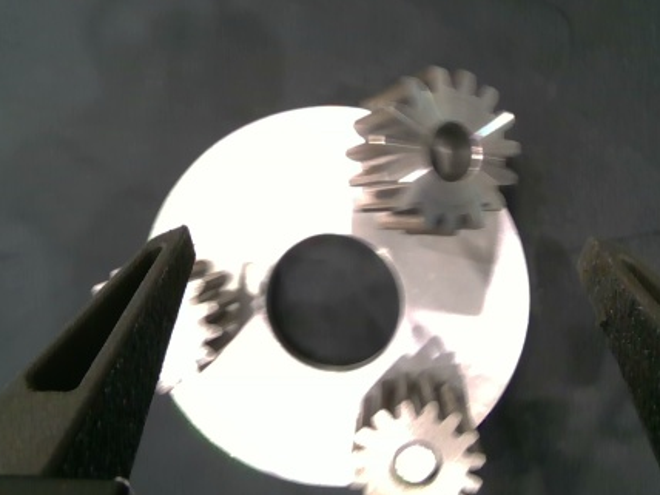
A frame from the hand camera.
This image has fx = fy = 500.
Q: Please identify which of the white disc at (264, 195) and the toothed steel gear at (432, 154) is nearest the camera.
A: The toothed steel gear
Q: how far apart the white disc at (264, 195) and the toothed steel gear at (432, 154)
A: 2.8 in
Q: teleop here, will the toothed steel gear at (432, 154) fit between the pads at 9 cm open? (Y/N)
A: Y
